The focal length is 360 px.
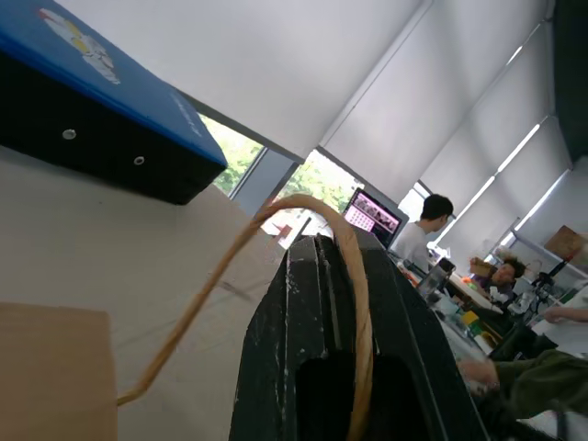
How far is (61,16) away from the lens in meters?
0.417

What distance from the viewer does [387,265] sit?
0.070m

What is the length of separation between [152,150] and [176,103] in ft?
0.468

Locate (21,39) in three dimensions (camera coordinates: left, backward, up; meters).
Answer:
(0.235, -0.309, 0.157)

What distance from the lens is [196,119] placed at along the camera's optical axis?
0.593 metres

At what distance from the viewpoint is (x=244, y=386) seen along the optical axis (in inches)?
2.35

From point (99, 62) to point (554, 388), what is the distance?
47.59 inches

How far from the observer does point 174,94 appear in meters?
0.580

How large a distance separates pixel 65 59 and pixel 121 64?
0.127m

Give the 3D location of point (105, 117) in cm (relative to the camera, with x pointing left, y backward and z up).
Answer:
(20.3, -38.5, 11.1)

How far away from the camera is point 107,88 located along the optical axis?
1.262ft

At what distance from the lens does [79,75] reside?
352 mm

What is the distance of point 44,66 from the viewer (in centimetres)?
32.2

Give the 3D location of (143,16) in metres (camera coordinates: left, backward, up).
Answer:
(0.326, -0.774, 0.443)

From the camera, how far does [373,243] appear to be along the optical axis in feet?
0.250

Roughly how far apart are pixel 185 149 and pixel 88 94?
14.2 centimetres
